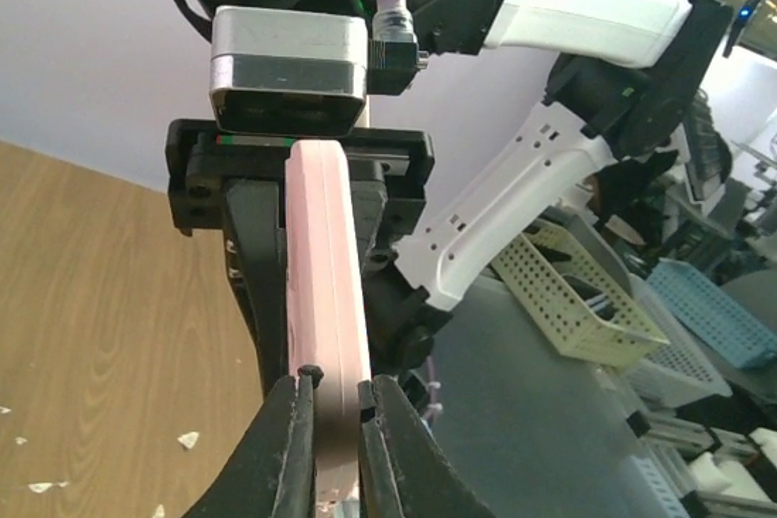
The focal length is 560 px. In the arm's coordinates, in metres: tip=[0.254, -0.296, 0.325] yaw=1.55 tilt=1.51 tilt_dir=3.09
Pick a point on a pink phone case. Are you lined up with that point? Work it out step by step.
Pink phone case: at (327, 329)
Going straight down, the gripper lands at: (337, 410)
Gap right in the image ≈ -0.006 m
Gap up in the image ≈ 0.009 m
Image right, in the arm's axes = (cos(yaw), sin(yaw)) = (cos(1.55), sin(1.55)) = (0.021, 1.000)
Image up, in the arm's axes = (-sin(yaw), cos(yaw)) = (-1.000, 0.021)
Move = gap right × image right + gap up × image up = -0.006 × (0.021, 1.000) + 0.009 × (-1.000, 0.021) = (-0.009, -0.006) m
New position = tip + move = (0.254, -0.296) + (-0.009, -0.006) = (0.245, -0.302) m
Distance to move = √((-0.009)² + (-0.006)²) = 0.011 m
Lined up (within 0.02 m)? 0.011 < 0.02, so yes
